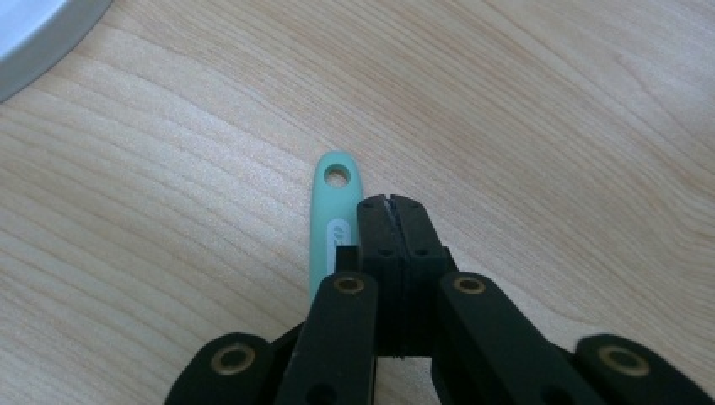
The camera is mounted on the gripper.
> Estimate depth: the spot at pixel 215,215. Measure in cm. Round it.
About 12 cm from the camera.
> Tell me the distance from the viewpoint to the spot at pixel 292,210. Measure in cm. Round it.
It's about 12 cm away.
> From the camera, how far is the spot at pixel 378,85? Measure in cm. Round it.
Maybe 13 cm.
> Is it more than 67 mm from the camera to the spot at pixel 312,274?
yes
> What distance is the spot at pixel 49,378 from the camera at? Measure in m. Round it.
I'd say 0.10 m.
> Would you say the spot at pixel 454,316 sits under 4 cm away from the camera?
no
